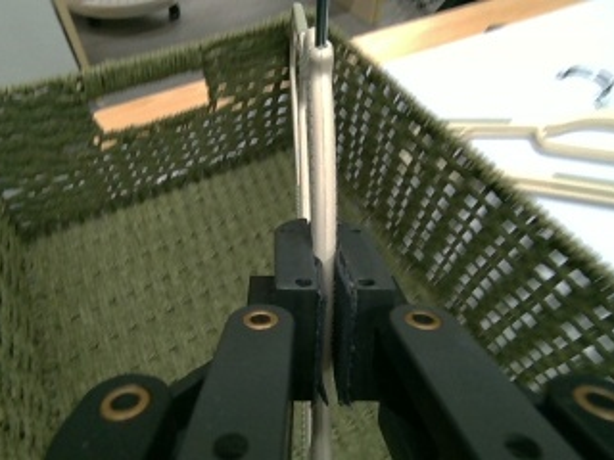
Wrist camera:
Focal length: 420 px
**Question:** Tell me the distance from the viewpoint to the point at x=246, y=284. Give it in metres. Roughly is fine. Number only.
**Answer:** 0.30

**Question:** depth of the thin bar located at x=319, y=238
Give it in metres. Roughly is fine. Number only.
**Answer:** 0.09

**Question:** what is distance between the point at x=365, y=409 and the thin bar located at x=319, y=238
Give it in metres. Roughly is fine. Number only.
**Answer:** 0.19

